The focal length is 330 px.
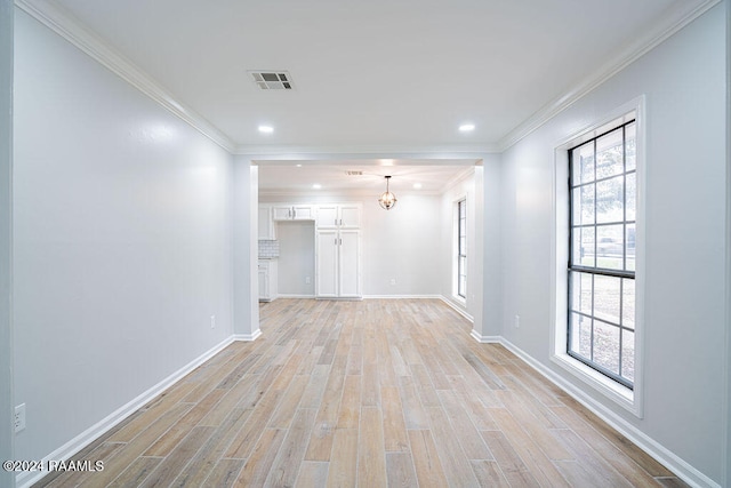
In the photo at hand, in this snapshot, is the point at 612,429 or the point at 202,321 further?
the point at 202,321

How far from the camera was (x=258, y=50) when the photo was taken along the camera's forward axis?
2.17 metres

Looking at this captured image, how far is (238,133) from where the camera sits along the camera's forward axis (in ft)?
12.4

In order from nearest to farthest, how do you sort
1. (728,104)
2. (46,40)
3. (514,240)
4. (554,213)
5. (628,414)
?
(728,104), (46,40), (628,414), (554,213), (514,240)

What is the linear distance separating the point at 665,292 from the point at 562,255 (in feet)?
3.57

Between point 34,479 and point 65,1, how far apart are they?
2501 mm

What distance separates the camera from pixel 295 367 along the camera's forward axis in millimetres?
3314

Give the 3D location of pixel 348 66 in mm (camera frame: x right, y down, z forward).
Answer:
(-120, -1279, 2359)

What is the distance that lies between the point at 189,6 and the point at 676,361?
10.8 feet

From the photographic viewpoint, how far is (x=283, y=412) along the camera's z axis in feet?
7.96

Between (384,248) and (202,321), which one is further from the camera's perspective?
(384,248)

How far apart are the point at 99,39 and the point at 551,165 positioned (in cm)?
358

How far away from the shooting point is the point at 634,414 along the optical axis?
204 cm

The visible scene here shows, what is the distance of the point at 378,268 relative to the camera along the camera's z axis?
758 centimetres

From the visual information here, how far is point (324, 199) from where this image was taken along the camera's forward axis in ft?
24.5

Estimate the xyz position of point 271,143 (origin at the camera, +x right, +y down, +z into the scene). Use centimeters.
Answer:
(-120, -128, 414)

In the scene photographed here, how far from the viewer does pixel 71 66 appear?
192 centimetres

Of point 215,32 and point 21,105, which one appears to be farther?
point 215,32

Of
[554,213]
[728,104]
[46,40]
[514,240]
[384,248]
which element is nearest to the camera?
[728,104]

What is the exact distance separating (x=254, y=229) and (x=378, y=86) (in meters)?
2.54

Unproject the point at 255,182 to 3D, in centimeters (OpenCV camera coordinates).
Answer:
(-148, -83, 439)

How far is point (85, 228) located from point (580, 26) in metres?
3.20

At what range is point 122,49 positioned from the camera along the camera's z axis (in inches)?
86.0
